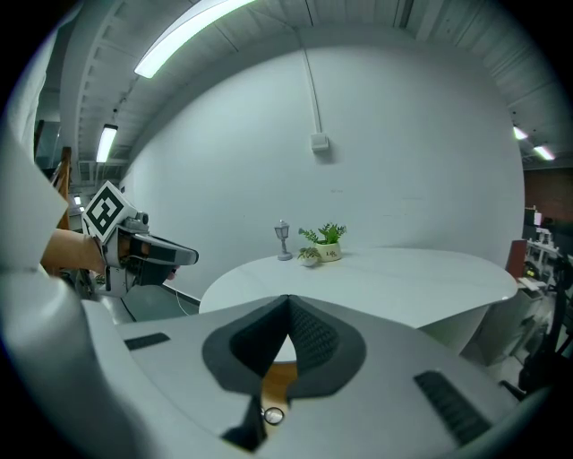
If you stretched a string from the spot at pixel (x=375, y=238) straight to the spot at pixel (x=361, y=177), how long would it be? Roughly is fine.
I'd say 345 millimetres.
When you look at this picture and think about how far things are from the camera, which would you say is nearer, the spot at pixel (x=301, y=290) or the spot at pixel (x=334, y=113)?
The spot at pixel (x=301, y=290) is closer to the camera.
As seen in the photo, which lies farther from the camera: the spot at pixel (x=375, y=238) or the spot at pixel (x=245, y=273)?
The spot at pixel (x=375, y=238) lies farther out.
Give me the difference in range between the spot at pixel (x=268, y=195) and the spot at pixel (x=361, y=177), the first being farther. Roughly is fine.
165 millimetres behind.
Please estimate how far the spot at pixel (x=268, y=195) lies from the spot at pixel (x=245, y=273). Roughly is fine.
480 millimetres or so.
